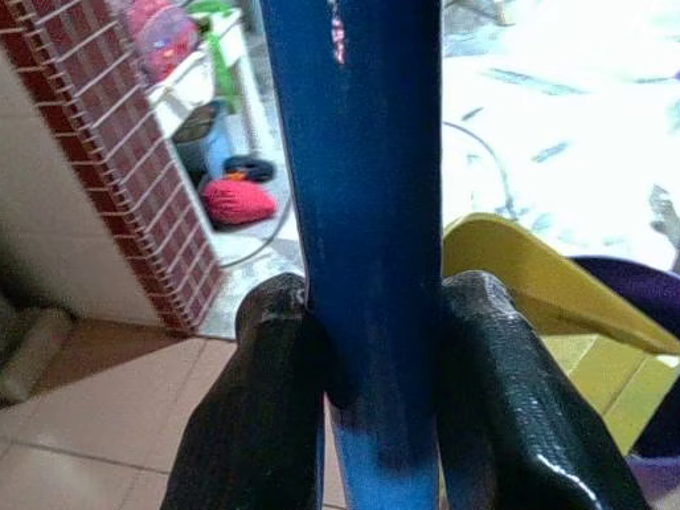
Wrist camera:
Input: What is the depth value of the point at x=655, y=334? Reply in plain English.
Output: Roughly 564 mm.
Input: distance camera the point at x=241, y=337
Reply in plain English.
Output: Close to 78 mm.
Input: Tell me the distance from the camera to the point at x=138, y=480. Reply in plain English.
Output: Maybe 893 mm.
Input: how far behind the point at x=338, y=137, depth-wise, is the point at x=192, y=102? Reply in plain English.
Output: Something like 1090 mm.
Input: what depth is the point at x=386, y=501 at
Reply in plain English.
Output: It's about 102 mm away.
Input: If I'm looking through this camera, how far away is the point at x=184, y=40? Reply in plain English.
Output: About 1127 mm.
